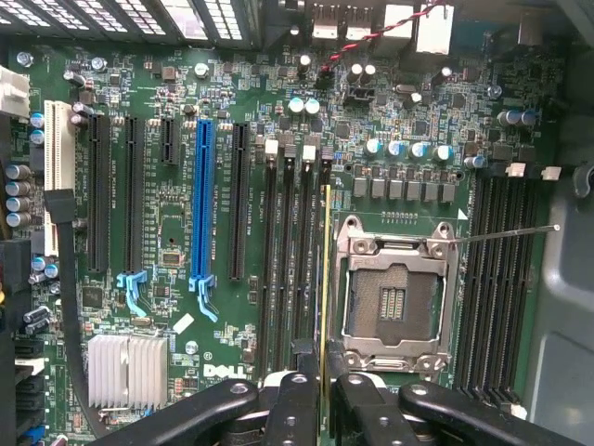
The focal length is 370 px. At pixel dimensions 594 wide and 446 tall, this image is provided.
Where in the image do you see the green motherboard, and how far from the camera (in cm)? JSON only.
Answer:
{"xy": [167, 213], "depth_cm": 21.8}

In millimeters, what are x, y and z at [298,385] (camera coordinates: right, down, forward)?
(1, 46, 106)

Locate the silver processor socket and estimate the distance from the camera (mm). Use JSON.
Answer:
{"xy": [395, 289], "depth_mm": 223}

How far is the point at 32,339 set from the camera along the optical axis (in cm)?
22.4

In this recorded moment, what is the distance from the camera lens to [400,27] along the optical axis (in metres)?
0.18

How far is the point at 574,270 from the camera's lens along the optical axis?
0.21 meters

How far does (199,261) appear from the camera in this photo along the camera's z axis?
0.699ft

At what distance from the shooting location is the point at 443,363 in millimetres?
225

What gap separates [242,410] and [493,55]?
0.23 metres

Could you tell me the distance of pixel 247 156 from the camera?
205 millimetres

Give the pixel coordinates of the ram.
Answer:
(325,280)

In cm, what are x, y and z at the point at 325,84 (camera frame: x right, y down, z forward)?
(1.7, -8.2, 20.8)

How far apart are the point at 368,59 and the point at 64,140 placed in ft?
0.58

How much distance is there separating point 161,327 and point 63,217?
0.273 feet

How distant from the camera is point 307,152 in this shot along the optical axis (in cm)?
19.6

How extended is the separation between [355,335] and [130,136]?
17.6 centimetres

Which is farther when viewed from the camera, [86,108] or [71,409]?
[71,409]

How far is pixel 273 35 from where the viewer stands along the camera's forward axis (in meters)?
0.21
